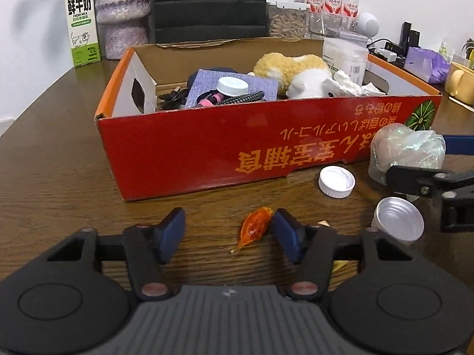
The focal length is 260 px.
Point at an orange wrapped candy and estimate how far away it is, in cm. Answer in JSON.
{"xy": [255, 226], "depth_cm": 15.7}
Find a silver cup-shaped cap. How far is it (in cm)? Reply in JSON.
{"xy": [401, 218], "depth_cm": 15.5}
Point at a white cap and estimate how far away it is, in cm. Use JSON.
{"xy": [336, 181], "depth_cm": 19.4}
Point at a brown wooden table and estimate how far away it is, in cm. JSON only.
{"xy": [43, 182], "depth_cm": 20.0}
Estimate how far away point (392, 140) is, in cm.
17.6
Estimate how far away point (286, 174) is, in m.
0.207
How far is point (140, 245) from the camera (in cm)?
8.4
